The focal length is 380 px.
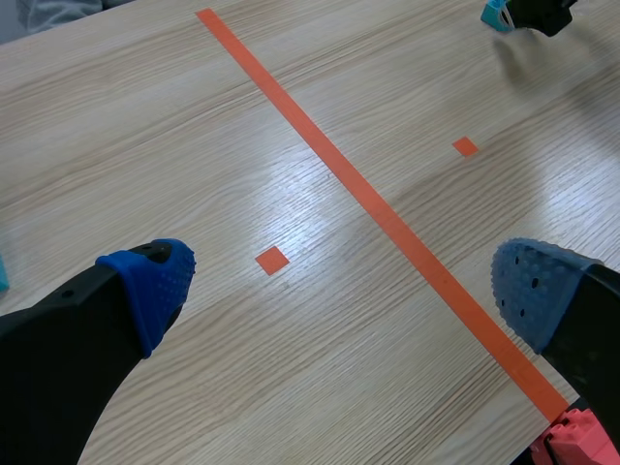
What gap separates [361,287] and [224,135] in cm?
19.1

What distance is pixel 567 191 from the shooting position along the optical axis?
333 mm

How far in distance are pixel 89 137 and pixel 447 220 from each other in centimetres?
33.3

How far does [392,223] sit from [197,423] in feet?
0.686

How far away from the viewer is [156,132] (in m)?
0.357

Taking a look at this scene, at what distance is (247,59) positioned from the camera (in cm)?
40.0

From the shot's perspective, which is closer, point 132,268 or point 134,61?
point 132,268

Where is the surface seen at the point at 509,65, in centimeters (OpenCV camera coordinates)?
(20.7, -18.5, 39.9)

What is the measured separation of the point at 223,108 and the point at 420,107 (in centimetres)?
19.4

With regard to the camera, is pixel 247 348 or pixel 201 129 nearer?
pixel 247 348

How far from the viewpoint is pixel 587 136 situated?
0.359 meters

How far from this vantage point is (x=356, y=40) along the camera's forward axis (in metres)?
0.414

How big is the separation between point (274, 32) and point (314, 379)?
363mm

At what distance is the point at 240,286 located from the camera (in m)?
0.294

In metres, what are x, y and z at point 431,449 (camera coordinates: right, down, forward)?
(0.077, 0.138, 0.247)

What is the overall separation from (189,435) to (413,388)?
0.154 m

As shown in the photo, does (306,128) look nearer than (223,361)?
No

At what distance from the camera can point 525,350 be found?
0.275 meters

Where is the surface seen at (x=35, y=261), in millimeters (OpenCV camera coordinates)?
(-221, 17, 300)

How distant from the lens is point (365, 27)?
42.3 cm

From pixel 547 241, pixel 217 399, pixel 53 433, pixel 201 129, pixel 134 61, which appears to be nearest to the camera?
pixel 53 433

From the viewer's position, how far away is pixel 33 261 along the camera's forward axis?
0.300 m

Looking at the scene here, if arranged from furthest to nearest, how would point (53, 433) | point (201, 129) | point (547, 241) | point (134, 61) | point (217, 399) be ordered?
point (134, 61) → point (201, 129) → point (547, 241) → point (217, 399) → point (53, 433)
